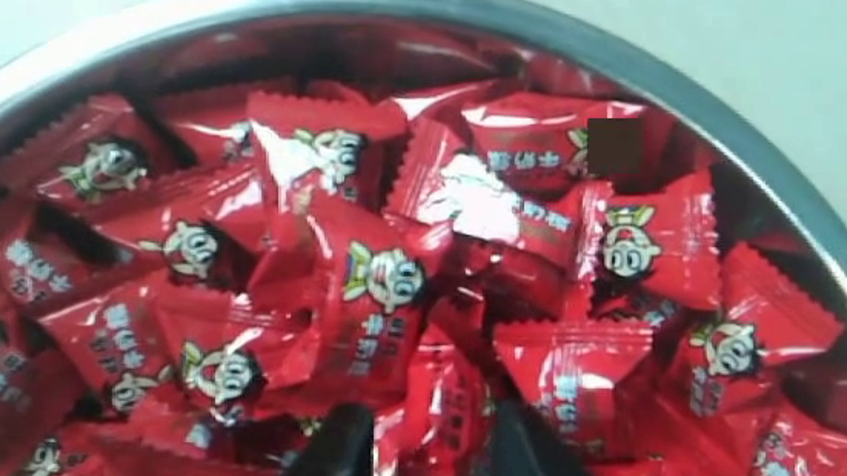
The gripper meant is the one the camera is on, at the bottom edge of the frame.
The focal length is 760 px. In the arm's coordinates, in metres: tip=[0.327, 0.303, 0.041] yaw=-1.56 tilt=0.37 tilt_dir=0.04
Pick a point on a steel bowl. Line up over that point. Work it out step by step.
Steel bowl: at (405, 33)
Going straight down, the gripper lands at: (435, 440)
Offset right in the picture ≈ -0.007 m
Offset up in the picture ≈ 0.077 m
Picture right, in the arm's axes = (cos(yaw), sin(yaw)) = (cos(-1.56), sin(-1.56)) = (0.011, -1.000)
Picture up, in the arm's axes = (-sin(yaw), cos(yaw)) = (1.000, 0.011)
Move = offset right × picture right + offset up × picture up = -0.007 × (0.011, -1.000) + 0.077 × (1.000, 0.011) = (0.077, 0.008) m
Target = tip + move = (0.327, 0.303) + (0.077, 0.008) = (0.404, 0.311) m
Distance to move = √(0.077² + 0.008²) = 0.077 m
Lined up before the move (within 0.02 m)? 0.077 ≥ 0.02, so no
